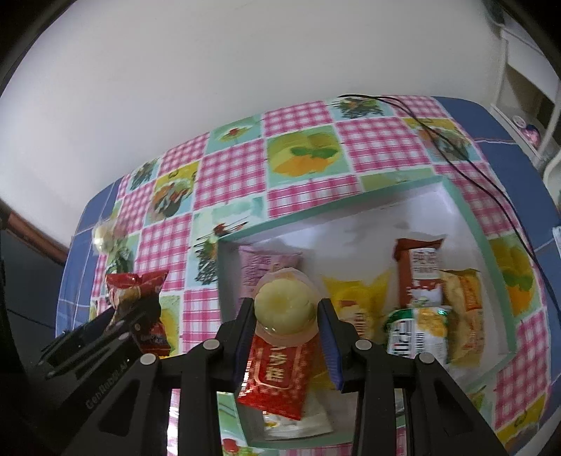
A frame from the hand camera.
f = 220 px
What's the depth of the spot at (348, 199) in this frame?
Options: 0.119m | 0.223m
0.223m
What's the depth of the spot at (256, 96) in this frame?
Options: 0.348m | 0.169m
0.348m
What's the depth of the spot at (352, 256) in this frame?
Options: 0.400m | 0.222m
0.222m
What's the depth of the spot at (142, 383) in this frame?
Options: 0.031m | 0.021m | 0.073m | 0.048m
0.048m
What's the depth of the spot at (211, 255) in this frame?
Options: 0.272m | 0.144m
0.272m
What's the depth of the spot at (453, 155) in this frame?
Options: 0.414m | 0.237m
0.237m
